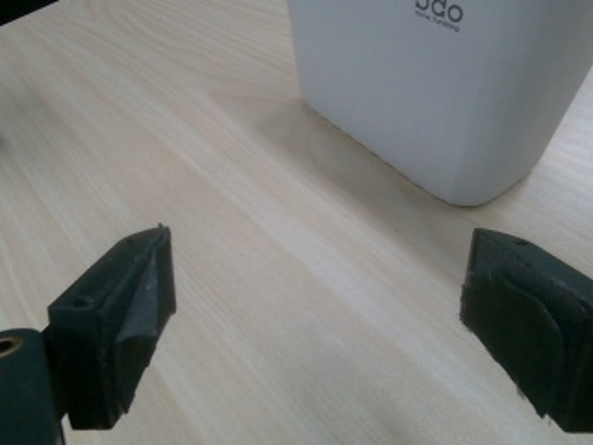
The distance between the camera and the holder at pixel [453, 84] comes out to 15.5 cm.
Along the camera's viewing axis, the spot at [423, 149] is 19.1 cm out.
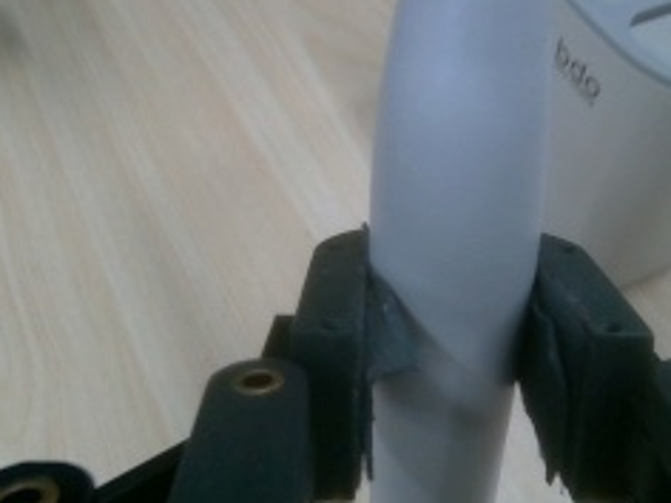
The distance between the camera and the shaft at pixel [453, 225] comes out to 7.9 cm.
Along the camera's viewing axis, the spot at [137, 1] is 34.5 cm out.
